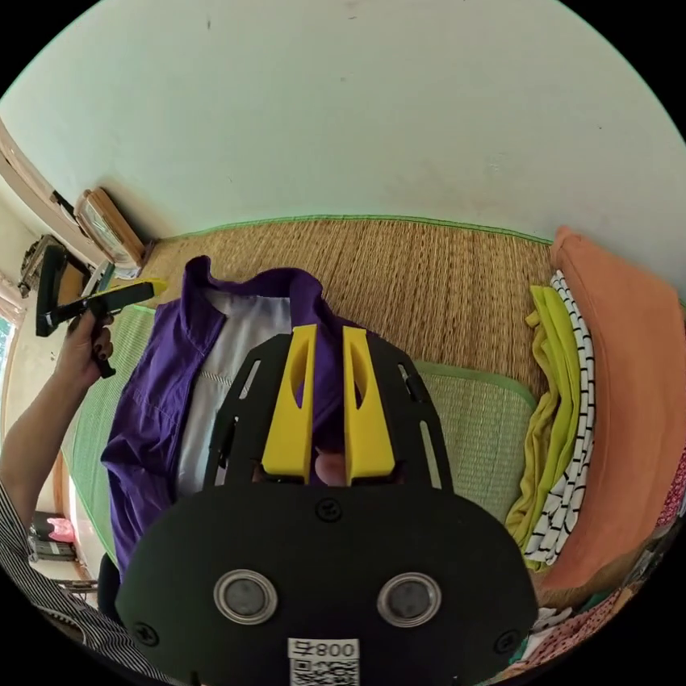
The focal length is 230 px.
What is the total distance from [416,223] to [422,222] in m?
0.011

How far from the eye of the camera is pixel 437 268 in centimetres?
28.5

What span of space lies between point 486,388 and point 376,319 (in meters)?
0.154

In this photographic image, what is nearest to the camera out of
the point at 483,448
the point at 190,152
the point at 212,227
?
the point at 483,448

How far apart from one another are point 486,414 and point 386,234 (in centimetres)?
28.0

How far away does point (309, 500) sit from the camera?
4.7 cm

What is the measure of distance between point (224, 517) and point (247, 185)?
452 millimetres

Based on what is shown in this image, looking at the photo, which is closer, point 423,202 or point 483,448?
point 483,448

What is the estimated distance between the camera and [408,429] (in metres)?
0.071

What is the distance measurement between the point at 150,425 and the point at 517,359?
1.870ft

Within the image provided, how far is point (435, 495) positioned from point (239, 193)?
1.601 feet

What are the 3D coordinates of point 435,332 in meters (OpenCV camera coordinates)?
(0.112, -0.012, 0.260)

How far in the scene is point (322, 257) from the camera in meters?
0.333

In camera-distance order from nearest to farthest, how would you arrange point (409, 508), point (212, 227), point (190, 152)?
1. point (409, 508)
2. point (190, 152)
3. point (212, 227)

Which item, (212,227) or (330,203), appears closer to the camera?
(330,203)

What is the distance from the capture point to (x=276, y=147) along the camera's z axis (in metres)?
0.243

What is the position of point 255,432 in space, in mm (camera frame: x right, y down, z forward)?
(-28, 29, 67)

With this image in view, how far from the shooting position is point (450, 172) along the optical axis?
0.732 feet

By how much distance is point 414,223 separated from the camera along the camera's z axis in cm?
31.4

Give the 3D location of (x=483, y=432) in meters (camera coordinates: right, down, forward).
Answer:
(0.151, 0.096, 0.206)

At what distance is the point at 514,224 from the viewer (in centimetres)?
25.7

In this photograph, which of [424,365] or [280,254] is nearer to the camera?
[424,365]

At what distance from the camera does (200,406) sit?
0.291 m
